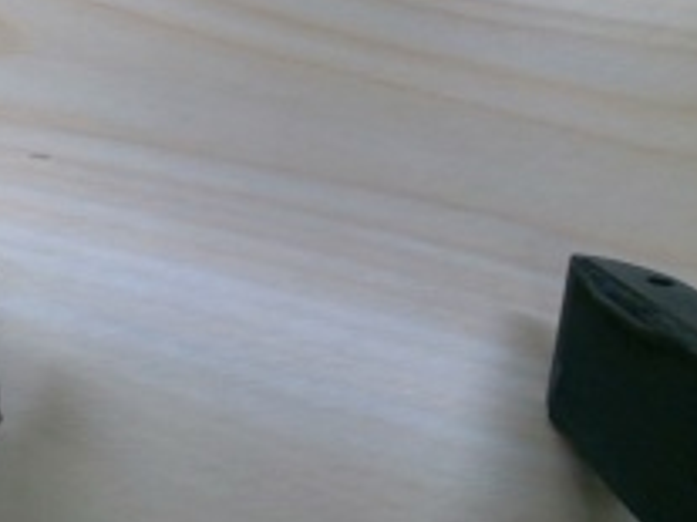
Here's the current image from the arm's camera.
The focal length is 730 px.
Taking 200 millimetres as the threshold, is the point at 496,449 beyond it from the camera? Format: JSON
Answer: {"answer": false}
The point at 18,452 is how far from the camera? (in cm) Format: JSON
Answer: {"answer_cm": 10.7}
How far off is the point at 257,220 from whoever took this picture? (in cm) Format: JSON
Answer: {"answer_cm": 12.4}
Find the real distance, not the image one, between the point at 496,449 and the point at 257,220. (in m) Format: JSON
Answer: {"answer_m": 0.052}
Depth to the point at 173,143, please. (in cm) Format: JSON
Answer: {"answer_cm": 13.0}
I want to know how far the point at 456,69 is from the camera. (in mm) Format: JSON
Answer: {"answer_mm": 140}
